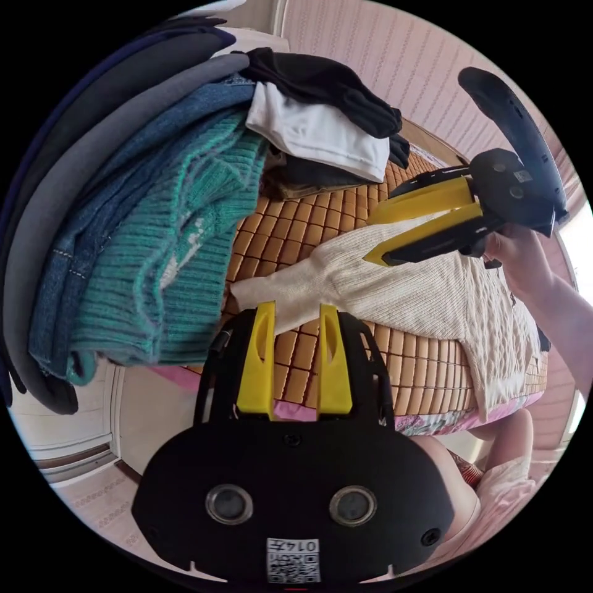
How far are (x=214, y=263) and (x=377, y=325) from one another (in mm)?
201

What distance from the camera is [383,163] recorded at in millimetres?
193

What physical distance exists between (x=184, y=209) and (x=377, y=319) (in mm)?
229

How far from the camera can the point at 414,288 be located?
0.223m

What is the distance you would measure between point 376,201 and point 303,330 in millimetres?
282

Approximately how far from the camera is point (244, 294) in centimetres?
20.5

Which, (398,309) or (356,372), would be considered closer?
(356,372)

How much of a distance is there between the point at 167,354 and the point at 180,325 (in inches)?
1.17

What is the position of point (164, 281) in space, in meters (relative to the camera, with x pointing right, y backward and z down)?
(-0.097, -0.101, -0.015)

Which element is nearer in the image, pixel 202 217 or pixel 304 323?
pixel 202 217

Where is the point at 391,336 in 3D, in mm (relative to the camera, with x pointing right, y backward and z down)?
(122, -209, 45)

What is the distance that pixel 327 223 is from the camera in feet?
0.822

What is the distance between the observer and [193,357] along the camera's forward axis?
126 millimetres

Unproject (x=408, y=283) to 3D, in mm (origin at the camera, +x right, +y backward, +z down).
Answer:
(159, -223, -28)

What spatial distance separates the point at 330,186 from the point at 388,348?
0.277 metres

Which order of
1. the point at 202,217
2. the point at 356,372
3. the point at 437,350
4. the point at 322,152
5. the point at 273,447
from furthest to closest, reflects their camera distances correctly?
the point at 437,350 > the point at 322,152 > the point at 202,217 > the point at 356,372 > the point at 273,447

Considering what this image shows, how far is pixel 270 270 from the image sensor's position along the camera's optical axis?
22.2 centimetres

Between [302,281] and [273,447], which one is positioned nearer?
[273,447]

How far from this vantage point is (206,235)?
0.398 ft

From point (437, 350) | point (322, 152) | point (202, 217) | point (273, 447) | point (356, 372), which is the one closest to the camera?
point (273, 447)

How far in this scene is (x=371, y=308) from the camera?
20.9 centimetres

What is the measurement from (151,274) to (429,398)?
33.6 cm

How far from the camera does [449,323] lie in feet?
0.707
